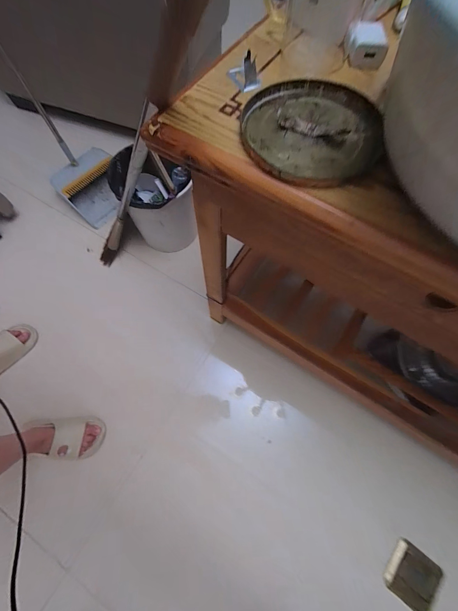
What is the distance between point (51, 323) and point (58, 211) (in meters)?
0.470

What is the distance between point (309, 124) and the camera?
0.864 ft

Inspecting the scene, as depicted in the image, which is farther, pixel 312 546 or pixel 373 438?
pixel 373 438

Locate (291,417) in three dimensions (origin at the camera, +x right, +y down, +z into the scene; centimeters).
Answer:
(23.3, 41.8, 96.6)

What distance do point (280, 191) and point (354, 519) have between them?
97.1 centimetres

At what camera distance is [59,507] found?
2.418 ft

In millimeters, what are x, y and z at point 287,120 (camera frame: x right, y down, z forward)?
(59, -189, 263)

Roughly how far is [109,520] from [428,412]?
91.3 centimetres

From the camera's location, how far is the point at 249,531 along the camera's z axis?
776 millimetres

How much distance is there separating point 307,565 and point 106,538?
56.1 centimetres

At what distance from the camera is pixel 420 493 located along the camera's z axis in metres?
0.758

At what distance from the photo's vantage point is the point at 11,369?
2.781 feet

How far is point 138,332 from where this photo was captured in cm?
100.3

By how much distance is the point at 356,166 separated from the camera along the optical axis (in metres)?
0.257

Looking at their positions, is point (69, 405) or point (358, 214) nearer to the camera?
point (358, 214)

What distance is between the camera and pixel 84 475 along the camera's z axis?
801 millimetres

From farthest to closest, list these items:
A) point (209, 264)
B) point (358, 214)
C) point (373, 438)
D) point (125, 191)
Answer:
point (373, 438) → point (125, 191) → point (209, 264) → point (358, 214)

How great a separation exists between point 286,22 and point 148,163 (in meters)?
0.594

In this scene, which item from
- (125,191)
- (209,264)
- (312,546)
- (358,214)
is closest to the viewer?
(358,214)

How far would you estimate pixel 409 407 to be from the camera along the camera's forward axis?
0.629 metres

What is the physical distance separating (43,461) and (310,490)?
0.840 m

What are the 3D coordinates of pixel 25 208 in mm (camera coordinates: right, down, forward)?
(-832, -397, 1054)

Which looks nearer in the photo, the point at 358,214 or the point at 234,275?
the point at 358,214
